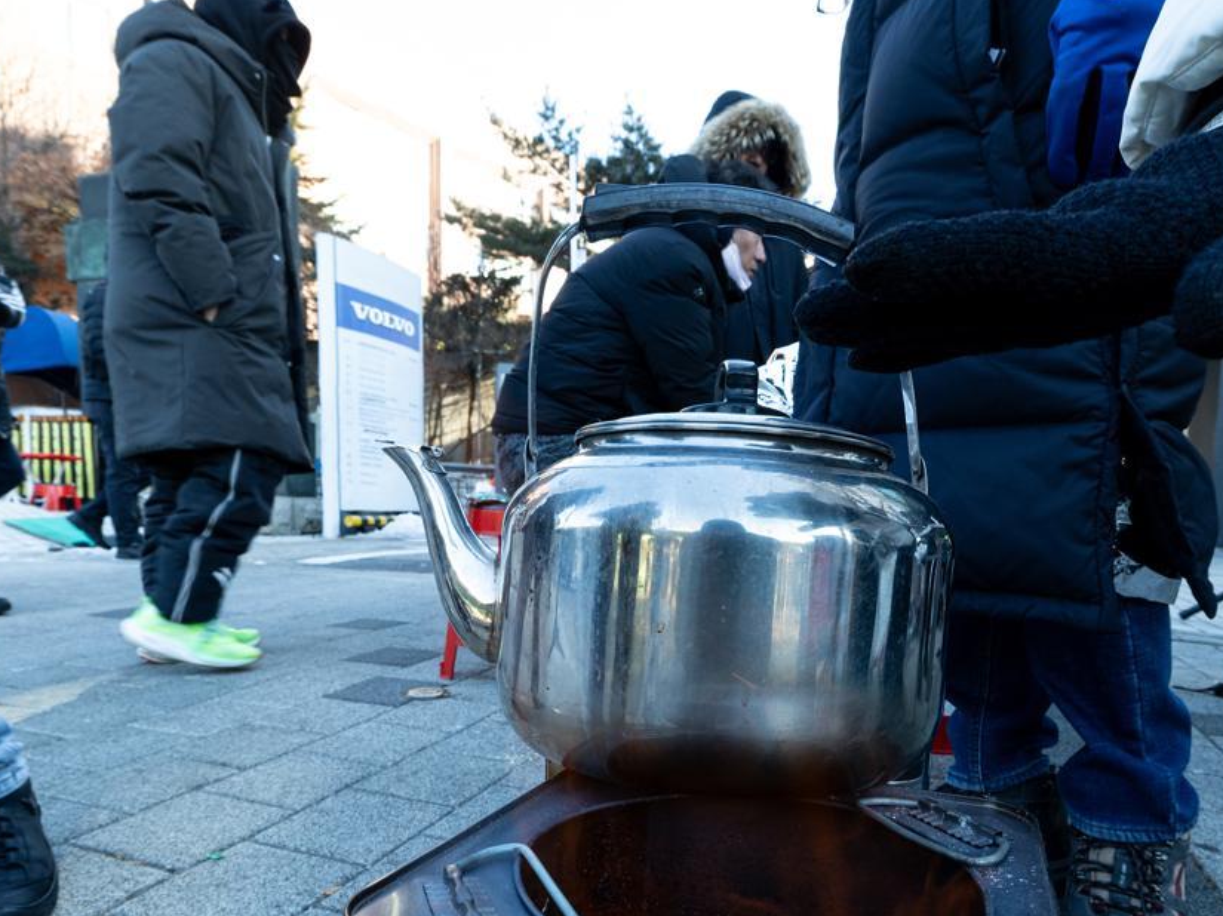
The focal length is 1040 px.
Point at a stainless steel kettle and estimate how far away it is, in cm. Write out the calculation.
Position in the image: (706, 580)
Opposite edges: (546, 266), (824, 793)
Apparent size = sqrt((824 - 546)**2 + (793 - 266)**2) = 596 px
Actual size ~ 25.5 cm
Depth = focal length * actual size / apparent size = 1040 * 25.5 / 596 = 44.5 cm
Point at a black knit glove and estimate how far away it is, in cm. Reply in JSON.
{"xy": [1145, 237], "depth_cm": 38.8}
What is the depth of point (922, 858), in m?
0.494
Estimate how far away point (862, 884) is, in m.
0.510
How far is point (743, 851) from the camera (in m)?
0.527
